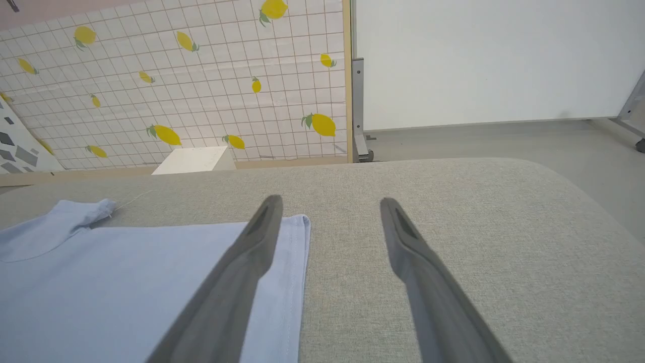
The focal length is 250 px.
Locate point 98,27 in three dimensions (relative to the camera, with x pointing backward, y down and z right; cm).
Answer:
(-64.9, -42.1, -61.5)

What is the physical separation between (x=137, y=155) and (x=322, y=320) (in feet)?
3.332

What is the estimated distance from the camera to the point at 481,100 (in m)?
0.889

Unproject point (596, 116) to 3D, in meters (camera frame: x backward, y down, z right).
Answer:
(-0.896, -0.243, 1.045)

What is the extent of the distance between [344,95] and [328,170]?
42.9 centimetres

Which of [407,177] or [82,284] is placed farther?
[407,177]

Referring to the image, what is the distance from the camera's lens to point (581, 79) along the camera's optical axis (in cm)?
81.9

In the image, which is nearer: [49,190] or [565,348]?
[565,348]

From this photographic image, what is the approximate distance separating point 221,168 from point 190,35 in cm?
39.1

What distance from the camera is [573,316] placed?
199 millimetres

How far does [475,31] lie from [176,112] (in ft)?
3.221

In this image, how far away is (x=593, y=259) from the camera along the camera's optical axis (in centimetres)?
23.5

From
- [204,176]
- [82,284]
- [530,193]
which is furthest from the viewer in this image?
[204,176]

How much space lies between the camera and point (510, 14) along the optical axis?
721 mm

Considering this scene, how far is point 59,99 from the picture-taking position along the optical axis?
78.6 centimetres

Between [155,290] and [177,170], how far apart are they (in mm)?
633

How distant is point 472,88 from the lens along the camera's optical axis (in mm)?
865

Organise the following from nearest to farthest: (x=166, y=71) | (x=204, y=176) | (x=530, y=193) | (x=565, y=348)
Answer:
(x=565, y=348) < (x=530, y=193) < (x=204, y=176) < (x=166, y=71)

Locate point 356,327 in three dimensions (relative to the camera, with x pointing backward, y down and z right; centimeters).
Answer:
(-20.5, 12.3, 2.8)

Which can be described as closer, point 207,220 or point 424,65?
point 207,220

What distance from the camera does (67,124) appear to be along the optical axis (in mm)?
845

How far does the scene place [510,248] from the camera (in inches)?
9.96

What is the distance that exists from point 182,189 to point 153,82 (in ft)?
1.868
